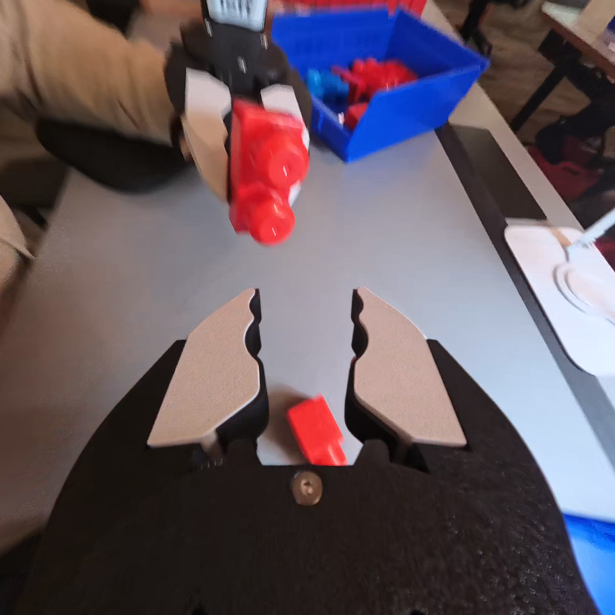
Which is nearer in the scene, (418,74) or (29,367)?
(29,367)

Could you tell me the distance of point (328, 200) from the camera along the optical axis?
0.36 metres

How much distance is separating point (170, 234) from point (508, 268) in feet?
1.46

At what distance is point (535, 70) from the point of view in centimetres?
289.2

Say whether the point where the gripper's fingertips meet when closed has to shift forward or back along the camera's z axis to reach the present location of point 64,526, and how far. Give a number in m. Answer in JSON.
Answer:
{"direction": "back", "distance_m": 0.097}

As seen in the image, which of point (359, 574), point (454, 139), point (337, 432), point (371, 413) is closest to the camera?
point (359, 574)

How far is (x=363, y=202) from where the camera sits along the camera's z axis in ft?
1.22

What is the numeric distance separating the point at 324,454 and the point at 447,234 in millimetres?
335

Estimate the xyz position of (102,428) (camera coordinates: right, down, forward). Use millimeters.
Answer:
(-51, 30, 64)

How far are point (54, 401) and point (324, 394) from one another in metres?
0.22

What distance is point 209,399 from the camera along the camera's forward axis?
0.233ft

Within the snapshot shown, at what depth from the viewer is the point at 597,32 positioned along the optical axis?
1.37 m

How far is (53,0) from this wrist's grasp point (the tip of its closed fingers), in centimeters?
38.8

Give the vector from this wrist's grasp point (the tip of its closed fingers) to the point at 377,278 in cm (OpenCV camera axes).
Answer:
(8.6, -2.7, 17.1)

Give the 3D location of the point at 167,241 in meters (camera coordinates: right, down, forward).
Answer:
(-0.157, -0.073, 0.288)

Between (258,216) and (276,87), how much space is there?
12.2 cm

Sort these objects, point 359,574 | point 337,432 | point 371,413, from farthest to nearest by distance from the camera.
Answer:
point 337,432
point 371,413
point 359,574

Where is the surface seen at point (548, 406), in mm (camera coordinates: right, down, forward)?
(260, 108, 279)

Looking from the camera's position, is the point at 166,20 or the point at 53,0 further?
the point at 166,20

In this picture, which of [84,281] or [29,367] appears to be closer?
[29,367]

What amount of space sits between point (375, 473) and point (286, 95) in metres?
0.23

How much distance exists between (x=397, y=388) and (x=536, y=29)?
611.9 cm

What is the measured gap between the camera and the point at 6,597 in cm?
14.7

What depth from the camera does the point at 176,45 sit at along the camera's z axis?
0.565 ft

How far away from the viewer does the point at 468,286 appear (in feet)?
1.10

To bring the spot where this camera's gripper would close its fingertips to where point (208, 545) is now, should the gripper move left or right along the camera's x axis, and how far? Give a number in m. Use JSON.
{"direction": "left", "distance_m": 0.016}

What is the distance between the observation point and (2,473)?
0.18 meters
